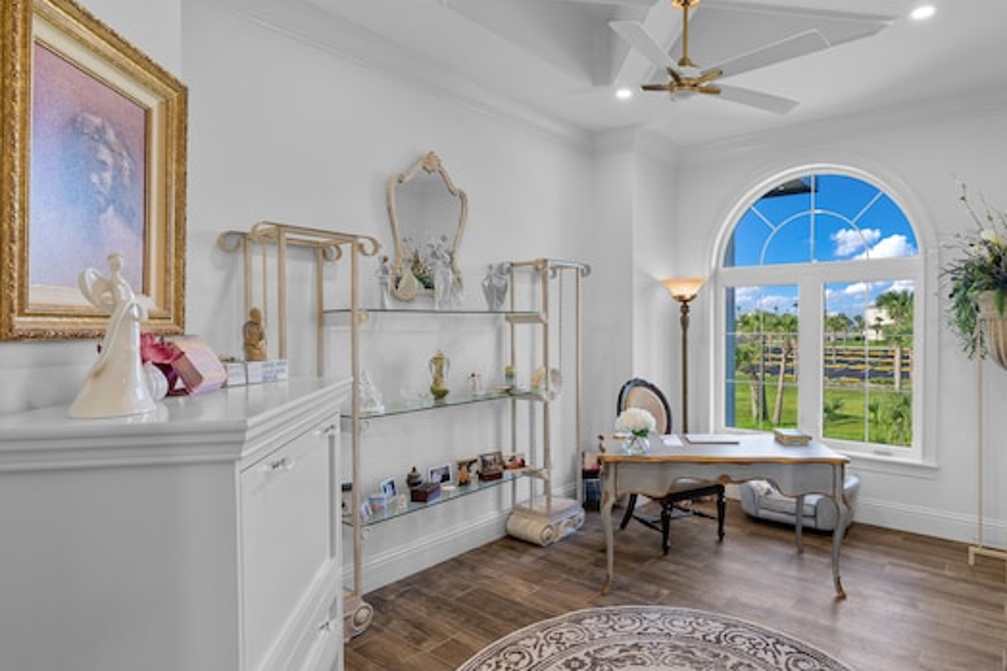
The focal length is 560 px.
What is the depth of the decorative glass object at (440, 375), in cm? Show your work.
Edge pixels: (439, 351), (439, 400)
True size ~ 29.5 cm
Apparent size = 400 - 351 = 49 px
Distance = focal length * true size / apparent size = 560 * 29.5 / 49 = 337.1 cm
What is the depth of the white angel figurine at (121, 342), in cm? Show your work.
Edge pixels: (110, 253), (109, 419)
True size ~ 32.8 cm
Apparent size = sqrt((110 - 109)**2 + (419 - 253)**2) = 166 px
Distance = focal length * true size / apparent size = 560 * 32.8 / 166 = 110.7 cm
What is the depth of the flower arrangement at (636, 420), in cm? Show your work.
Edge pixels: (615, 421), (656, 421)
True size ~ 23.9 cm
Apparent size = 656 - 615 = 41 px
Distance = focal length * true size / apparent size = 560 * 23.9 / 41 = 326.4 cm
